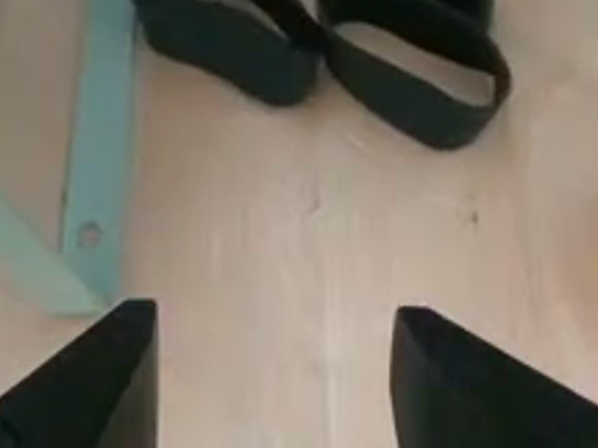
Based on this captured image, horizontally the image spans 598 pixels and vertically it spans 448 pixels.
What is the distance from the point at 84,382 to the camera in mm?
80

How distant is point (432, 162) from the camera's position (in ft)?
0.819

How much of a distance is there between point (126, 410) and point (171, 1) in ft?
0.607

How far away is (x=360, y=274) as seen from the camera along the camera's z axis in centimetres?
23.6

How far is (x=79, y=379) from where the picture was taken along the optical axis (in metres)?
0.081

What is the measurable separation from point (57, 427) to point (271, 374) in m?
0.155

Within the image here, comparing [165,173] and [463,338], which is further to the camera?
[165,173]

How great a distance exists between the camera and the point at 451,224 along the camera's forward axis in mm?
241

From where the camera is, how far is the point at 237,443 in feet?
0.711

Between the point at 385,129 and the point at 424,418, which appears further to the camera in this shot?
the point at 385,129

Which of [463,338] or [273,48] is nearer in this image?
[463,338]

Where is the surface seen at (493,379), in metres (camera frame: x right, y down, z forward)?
(0.018, 0.014, 0.088)

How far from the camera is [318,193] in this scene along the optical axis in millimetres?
247

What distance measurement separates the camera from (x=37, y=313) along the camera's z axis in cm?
23.4

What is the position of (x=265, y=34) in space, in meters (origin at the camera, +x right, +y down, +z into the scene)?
(-0.009, -0.050, 0.239)

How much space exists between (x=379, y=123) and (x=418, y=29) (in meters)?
0.028

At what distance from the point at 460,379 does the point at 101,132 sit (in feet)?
0.630

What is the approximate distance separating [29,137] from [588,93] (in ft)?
0.523

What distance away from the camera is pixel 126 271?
239 mm

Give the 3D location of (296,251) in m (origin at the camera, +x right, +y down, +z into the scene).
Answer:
(-0.001, 0.007, 0.240)

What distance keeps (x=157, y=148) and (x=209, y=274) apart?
43 millimetres
